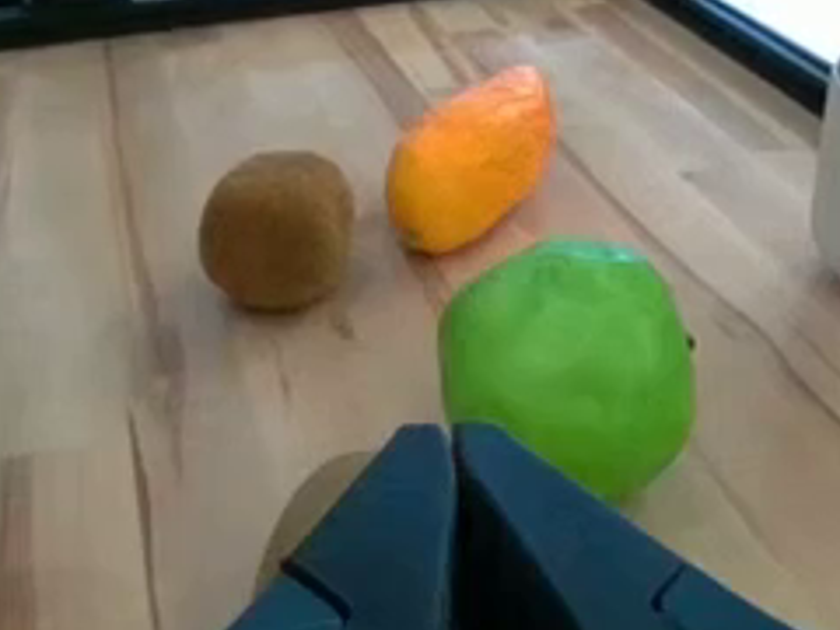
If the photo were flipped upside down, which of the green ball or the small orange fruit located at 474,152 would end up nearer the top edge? the green ball
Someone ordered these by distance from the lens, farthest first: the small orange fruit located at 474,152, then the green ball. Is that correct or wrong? correct
